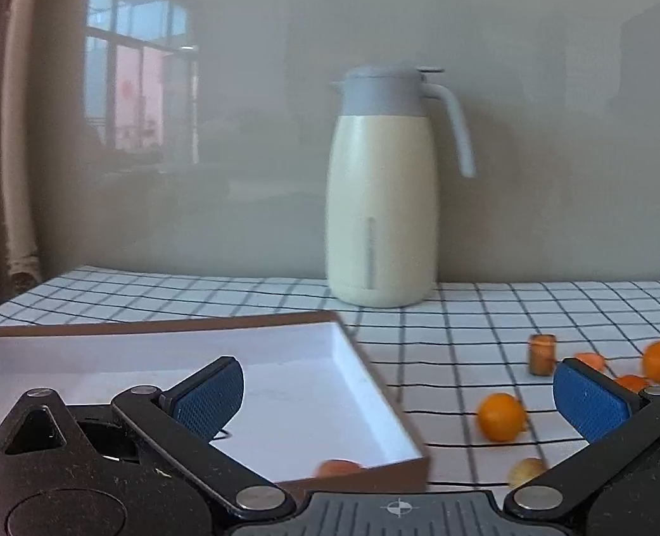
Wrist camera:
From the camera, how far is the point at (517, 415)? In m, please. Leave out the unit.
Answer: 0.283
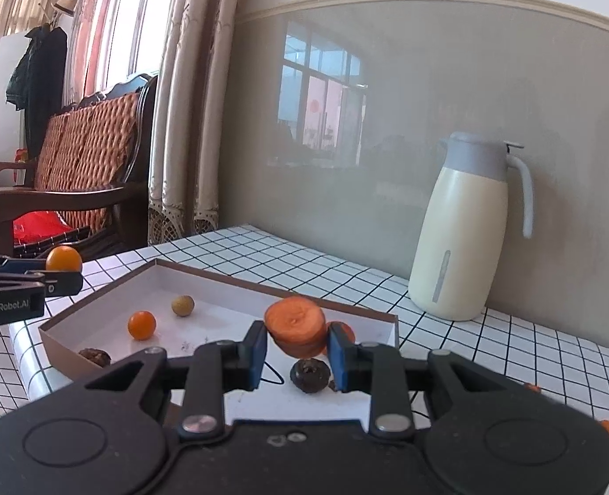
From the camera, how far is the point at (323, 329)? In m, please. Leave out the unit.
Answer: 0.137
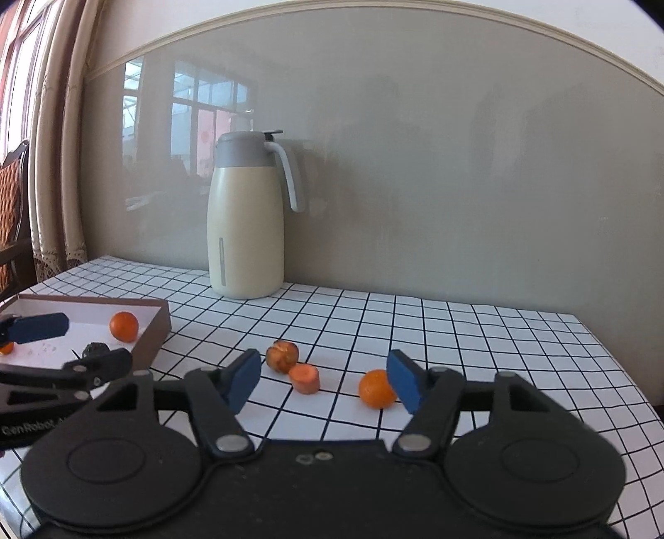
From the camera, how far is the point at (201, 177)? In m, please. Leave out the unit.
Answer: 0.578
